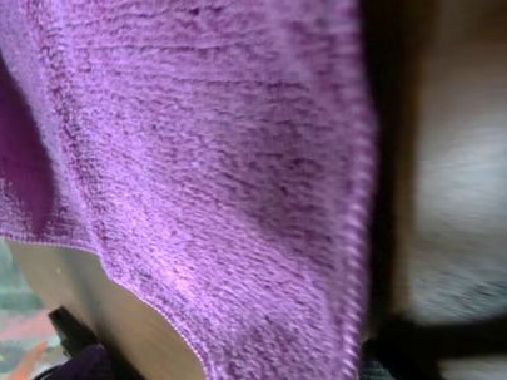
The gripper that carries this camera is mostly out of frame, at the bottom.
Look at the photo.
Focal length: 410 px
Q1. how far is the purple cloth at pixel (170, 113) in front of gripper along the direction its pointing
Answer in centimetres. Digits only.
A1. 4.5

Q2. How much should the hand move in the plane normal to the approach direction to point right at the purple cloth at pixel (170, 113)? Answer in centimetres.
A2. left 1.7; up 5.2

